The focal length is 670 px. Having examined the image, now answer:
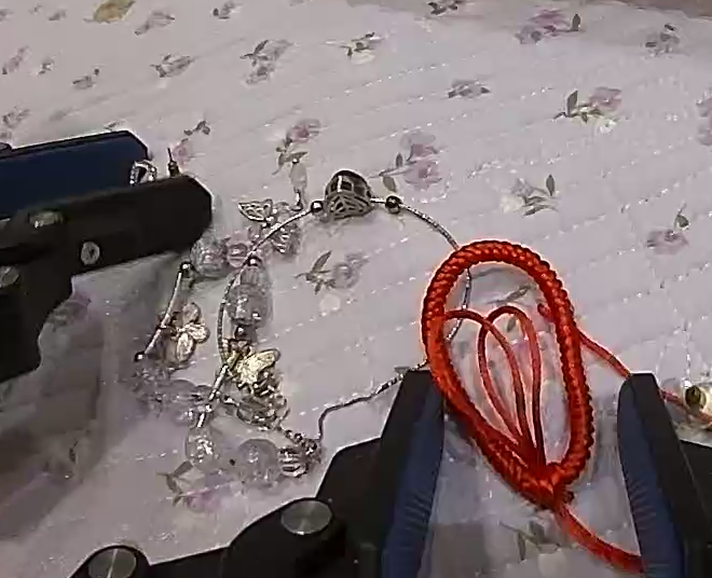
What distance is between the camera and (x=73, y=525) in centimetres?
14.1

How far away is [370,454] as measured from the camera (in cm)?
10.1

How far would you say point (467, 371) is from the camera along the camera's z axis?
5.12 inches

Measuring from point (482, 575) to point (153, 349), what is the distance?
0.094 metres

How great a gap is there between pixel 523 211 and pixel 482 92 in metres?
0.042

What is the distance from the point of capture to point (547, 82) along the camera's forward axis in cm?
16.6

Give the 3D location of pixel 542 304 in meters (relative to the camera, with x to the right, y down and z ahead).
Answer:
(0.038, 0.003, 0.132)

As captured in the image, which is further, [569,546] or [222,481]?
[222,481]

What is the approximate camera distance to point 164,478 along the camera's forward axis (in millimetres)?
140

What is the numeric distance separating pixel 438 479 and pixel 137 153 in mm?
133

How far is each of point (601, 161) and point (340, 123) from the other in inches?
2.82

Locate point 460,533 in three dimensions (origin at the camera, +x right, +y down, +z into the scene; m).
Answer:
(0.017, 0.044, 0.113)

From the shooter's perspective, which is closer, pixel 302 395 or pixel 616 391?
pixel 616 391

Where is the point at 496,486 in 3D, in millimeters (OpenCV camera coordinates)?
(24, 36, 115)

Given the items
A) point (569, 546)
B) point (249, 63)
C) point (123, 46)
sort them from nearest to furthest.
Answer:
point (569, 546) < point (249, 63) < point (123, 46)

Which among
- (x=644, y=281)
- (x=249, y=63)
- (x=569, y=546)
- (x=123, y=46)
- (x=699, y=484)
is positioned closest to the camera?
(x=699, y=484)

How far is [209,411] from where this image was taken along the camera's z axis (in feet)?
0.477

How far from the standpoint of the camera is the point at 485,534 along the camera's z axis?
111 mm

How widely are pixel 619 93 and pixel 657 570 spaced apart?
0.123m

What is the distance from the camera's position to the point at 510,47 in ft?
0.579

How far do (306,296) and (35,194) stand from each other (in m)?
0.092

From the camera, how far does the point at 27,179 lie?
0.175m

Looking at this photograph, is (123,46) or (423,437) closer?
(423,437)
